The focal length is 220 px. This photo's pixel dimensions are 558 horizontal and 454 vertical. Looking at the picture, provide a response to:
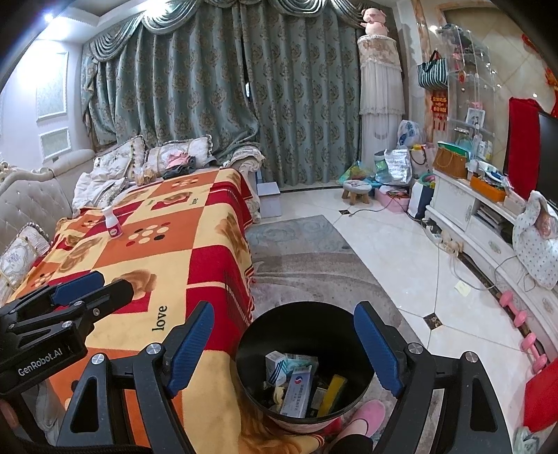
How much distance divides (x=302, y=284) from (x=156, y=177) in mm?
1413

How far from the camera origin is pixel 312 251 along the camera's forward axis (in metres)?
1.255

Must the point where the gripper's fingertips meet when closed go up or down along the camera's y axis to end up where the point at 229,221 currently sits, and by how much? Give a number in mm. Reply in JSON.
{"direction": "up", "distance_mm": 114}

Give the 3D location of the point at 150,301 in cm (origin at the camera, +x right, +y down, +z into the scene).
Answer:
(-24.4, 10.0, 34.2)

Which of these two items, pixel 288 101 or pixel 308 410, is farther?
pixel 288 101

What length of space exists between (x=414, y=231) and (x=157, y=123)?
241.3cm

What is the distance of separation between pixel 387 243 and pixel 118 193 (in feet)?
6.947

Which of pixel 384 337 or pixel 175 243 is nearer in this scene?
pixel 384 337

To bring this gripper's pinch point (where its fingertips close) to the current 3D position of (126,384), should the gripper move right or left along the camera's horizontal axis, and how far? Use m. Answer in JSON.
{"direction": "left", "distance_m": 0.064}

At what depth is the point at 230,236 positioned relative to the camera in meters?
0.564

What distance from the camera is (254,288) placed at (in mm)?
1031

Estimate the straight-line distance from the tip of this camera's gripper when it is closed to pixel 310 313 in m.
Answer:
0.243

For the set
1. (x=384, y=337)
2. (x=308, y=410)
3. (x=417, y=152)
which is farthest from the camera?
(x=417, y=152)

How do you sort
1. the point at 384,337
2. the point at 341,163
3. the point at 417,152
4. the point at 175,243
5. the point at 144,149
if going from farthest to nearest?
the point at 341,163, the point at 144,149, the point at 417,152, the point at 175,243, the point at 384,337

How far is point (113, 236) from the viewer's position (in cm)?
56.0

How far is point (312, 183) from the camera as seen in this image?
2277 mm

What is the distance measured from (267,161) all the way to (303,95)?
2.617 feet

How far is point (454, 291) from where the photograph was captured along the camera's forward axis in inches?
34.70

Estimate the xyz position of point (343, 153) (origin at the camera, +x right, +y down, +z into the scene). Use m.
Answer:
(0.699, -1.054, 2.160)

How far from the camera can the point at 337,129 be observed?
199.9cm

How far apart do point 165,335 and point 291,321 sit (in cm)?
21.4

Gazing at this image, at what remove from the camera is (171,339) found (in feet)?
0.260

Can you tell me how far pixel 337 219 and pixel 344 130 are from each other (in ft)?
3.813

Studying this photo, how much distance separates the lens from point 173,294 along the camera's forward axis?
0.356 metres

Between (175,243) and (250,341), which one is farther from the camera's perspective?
(175,243)

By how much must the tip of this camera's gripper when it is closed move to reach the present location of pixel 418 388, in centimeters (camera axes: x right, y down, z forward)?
(4.8, 1.3, -7.7)

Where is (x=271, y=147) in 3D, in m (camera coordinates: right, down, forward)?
(-0.096, -1.003, 1.987)
